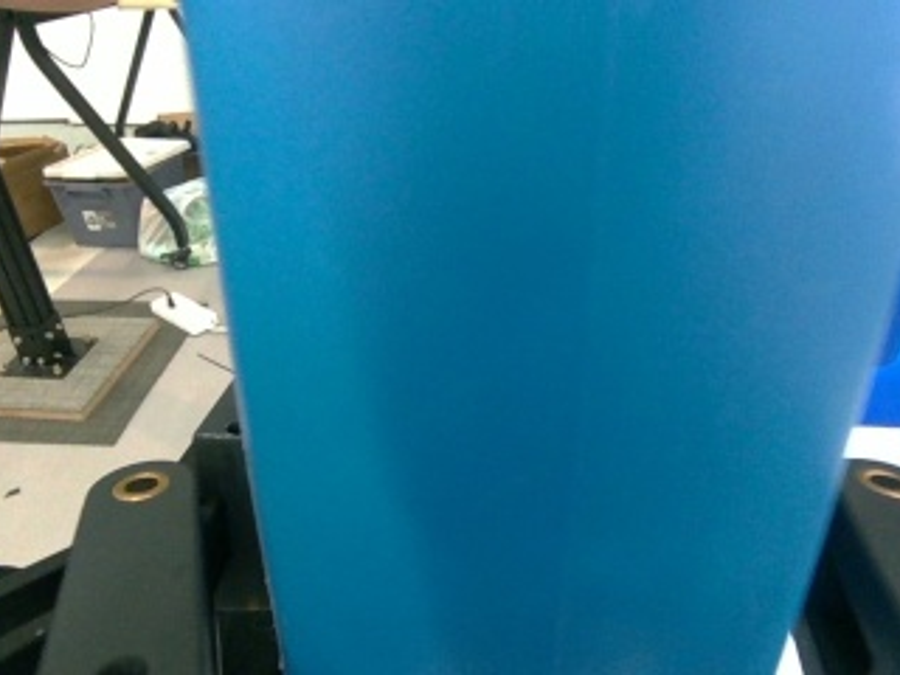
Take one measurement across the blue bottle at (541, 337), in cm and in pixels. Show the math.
Actual size ≈ 5.5 cm
Opposite edges: (234, 337), (881, 337)
Size in pixels = 881 − 234 = 647 px
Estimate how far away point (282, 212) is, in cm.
4.8
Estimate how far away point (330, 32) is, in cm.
4.2
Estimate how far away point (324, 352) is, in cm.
5.3
